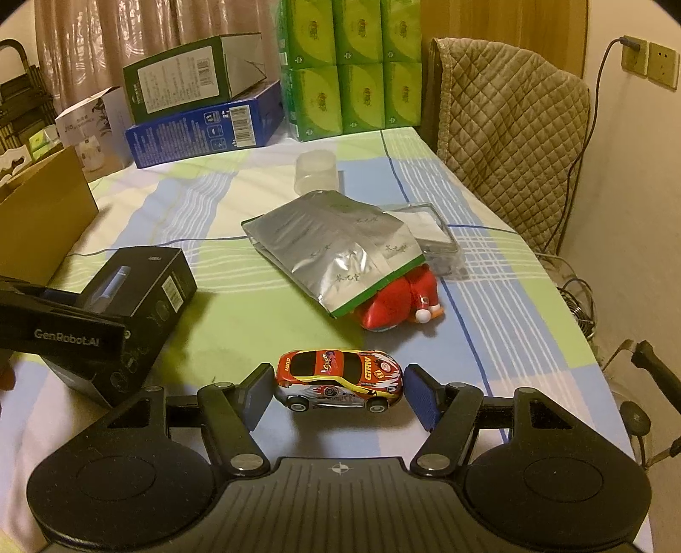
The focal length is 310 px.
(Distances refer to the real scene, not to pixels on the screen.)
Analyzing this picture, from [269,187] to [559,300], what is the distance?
1.148ft

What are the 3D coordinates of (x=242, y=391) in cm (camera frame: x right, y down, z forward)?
(-3.4, 3.4, 10.3)

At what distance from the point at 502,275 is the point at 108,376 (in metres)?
0.31

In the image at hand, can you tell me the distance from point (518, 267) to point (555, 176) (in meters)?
0.56

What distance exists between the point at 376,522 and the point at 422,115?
0.70 meters

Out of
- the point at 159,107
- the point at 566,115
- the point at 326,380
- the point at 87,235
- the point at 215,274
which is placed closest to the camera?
the point at 326,380

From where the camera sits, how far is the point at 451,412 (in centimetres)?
7.7

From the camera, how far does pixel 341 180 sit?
381 millimetres

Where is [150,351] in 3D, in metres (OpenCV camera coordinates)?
(-0.136, 0.041, 0.198)

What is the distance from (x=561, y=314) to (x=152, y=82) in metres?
0.66

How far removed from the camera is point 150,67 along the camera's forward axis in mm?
365

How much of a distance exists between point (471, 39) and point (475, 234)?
49.8 cm

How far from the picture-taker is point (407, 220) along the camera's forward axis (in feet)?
0.87

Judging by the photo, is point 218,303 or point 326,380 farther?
point 218,303

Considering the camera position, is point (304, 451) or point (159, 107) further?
point (159, 107)

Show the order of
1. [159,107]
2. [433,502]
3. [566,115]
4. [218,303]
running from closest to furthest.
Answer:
1. [433,502]
2. [218,303]
3. [159,107]
4. [566,115]

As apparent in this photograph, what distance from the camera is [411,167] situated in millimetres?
400

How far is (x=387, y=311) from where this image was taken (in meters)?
0.19

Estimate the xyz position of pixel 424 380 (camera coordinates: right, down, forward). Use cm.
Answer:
(3.2, 3.2, 11.4)

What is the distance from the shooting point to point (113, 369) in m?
0.15

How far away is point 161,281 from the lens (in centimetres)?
20.4

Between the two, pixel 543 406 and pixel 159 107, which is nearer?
pixel 543 406

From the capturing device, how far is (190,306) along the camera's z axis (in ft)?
0.81
